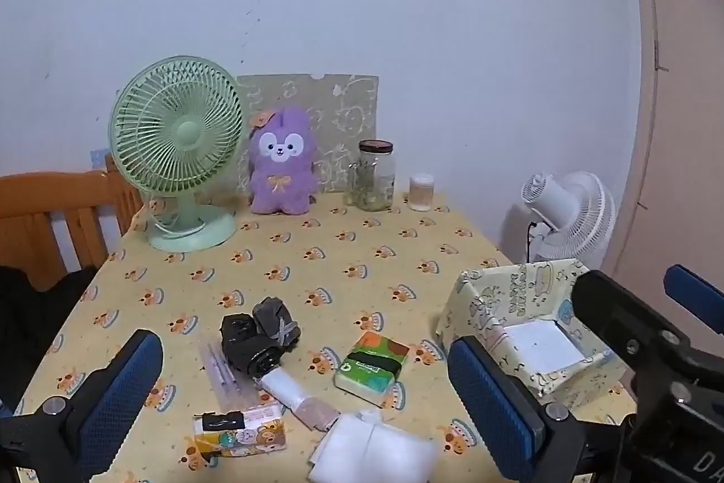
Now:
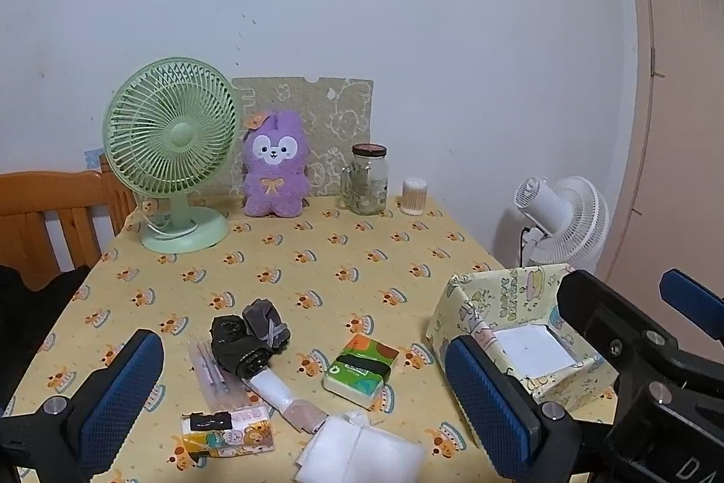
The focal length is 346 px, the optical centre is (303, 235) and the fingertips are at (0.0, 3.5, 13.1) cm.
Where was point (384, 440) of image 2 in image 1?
[396, 437]
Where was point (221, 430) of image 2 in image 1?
[234, 429]
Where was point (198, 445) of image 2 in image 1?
[211, 445]
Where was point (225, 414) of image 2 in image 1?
[238, 414]
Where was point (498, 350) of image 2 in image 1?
[509, 346]
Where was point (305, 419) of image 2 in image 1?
[318, 417]
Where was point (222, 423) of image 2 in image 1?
[234, 423]
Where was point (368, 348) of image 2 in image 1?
[379, 345]
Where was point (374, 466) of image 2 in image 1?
[386, 464]
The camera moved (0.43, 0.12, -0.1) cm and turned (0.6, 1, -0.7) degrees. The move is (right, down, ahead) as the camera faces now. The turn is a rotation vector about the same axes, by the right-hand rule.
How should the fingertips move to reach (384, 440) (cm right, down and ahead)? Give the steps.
Match in image 1: (396, 437)
Lens distortion: too large to triangulate
Depth by eye: about 23.5 cm
Right of the camera: about 6.5 cm
Down from the camera: about 16.3 cm
Offset = (right, down, depth) - fingertips = (6.5, 16.3, 23.5) - (0.0, 3.5, 13.1) = (6.5, 12.8, 10.4) cm
Between the fingers? no
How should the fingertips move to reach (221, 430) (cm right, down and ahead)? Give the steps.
Match in image 1: (234, 429)
Lens distortion: too large to triangulate
Depth by eye: about 23.0 cm
Right of the camera: about -6.3 cm
Down from the camera: about 15.0 cm
Offset = (right, down, depth) - fingertips = (-6.3, 15.0, 23.0) - (0.0, 3.5, 13.1) = (-6.3, 11.5, 9.9) cm
Between the fingers? no
